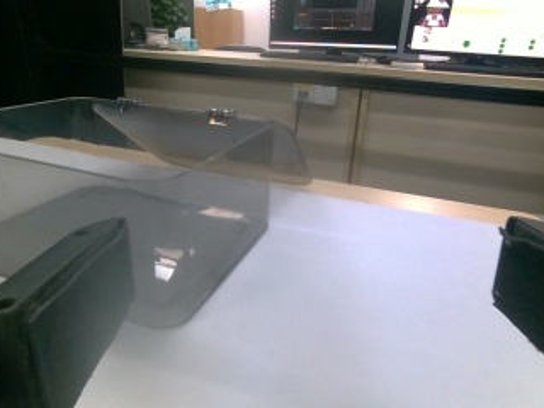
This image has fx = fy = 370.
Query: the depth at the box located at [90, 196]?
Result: ~20.7 centimeters
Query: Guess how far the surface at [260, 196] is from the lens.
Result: ~31.4 centimeters
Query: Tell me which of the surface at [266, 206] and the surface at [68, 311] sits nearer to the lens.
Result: The surface at [68, 311]
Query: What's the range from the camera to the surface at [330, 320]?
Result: ~24.3 centimeters
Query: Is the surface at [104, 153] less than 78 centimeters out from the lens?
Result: Yes
